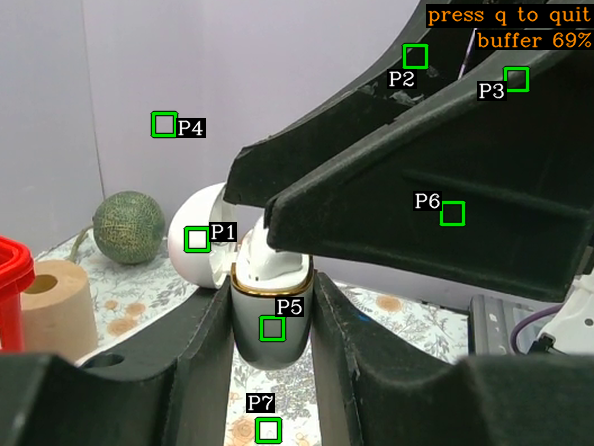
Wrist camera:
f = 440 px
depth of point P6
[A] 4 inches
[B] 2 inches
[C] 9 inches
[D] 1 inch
[A] 4 inches
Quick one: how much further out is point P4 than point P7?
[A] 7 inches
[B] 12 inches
[B] 12 inches
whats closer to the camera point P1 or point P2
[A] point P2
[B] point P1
[B] point P1
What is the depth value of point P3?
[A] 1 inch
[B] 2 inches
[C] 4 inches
[C] 4 inches
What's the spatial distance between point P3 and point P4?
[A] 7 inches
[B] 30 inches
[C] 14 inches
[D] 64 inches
[B] 30 inches
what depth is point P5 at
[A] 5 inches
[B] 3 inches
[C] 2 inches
[A] 5 inches
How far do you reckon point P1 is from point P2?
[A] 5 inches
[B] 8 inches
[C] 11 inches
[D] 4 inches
[D] 4 inches
